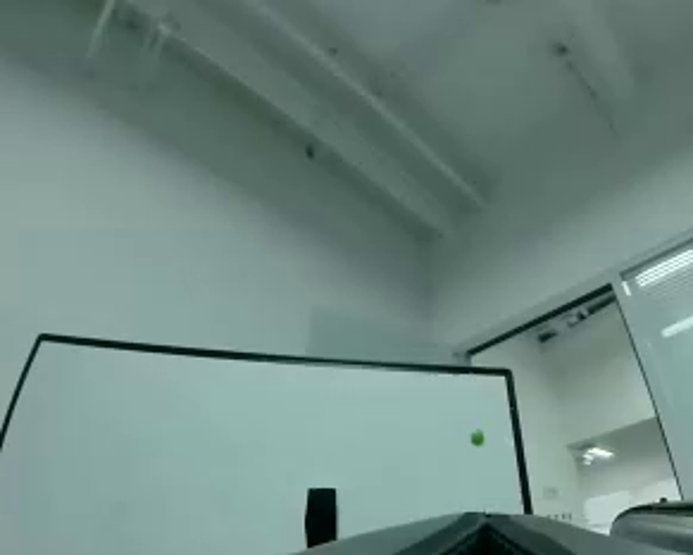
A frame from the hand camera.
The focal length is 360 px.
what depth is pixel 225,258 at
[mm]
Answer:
Around 1716 millimeters
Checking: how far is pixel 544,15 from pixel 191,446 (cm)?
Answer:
Around 236.8 centimeters
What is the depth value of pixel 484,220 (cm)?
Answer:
Around 237.5 centimeters
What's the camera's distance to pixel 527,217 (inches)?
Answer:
Around 81.1 inches
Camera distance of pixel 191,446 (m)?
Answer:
Around 0.646 meters
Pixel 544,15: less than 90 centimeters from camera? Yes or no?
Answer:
No
